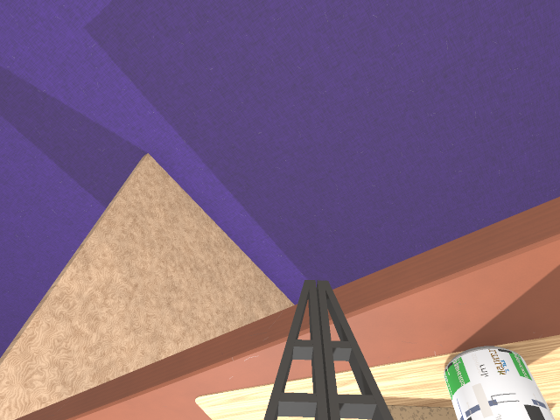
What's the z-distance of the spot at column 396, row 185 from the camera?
1074 mm from the camera.
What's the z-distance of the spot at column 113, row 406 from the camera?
333 mm from the camera.
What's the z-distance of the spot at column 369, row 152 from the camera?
1018 mm from the camera.
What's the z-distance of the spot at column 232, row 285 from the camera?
1109 mm from the camera.
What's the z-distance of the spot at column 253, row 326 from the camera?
294 mm from the camera.
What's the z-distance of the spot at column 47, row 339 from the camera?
606 mm from the camera.
